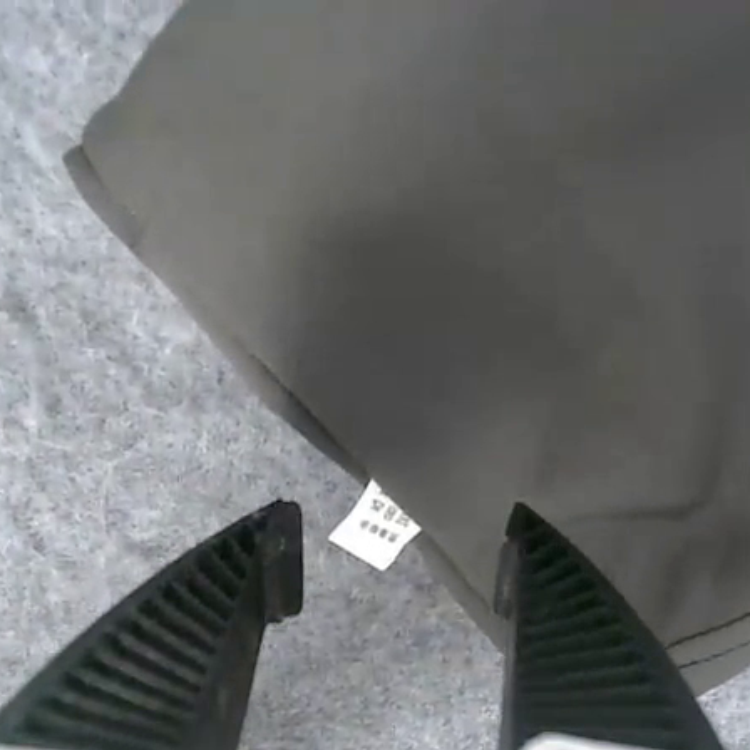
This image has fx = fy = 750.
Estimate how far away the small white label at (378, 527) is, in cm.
13.8
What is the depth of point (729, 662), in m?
0.15
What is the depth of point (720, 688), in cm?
23.1
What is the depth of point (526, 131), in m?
0.12
